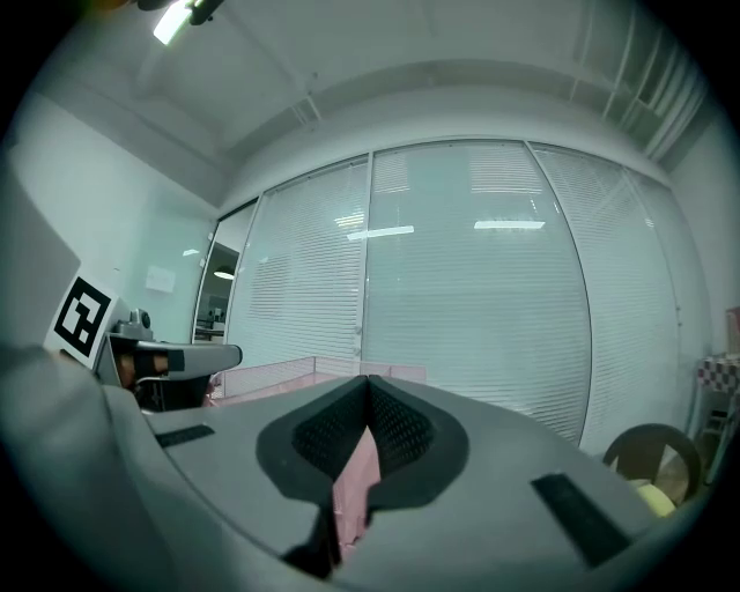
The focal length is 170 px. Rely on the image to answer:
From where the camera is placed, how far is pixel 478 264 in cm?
68.2

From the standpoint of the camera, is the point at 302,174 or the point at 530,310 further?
the point at 302,174

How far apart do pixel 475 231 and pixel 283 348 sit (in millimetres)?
1159

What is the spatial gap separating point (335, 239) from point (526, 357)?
107.8 centimetres

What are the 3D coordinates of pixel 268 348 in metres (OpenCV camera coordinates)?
(-0.606, 0.339, 0.936)

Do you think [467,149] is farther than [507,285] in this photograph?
Yes

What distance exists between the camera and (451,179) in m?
0.801

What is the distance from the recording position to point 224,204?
1.647 metres

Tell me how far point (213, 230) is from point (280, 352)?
1861 millimetres

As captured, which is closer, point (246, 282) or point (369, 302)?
point (369, 302)

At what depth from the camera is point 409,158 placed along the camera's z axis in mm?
918

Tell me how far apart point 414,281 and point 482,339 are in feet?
1.229

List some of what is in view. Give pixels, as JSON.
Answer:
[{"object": "organizer", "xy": [283, 374]}]

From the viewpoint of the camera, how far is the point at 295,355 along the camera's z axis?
0.868 m

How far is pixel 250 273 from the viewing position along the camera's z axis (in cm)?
114.2

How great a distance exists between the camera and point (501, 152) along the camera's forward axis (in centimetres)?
72.8

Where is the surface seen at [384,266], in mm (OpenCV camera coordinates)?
(69, -123, 823)

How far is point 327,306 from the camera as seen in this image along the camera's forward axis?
0.873 meters
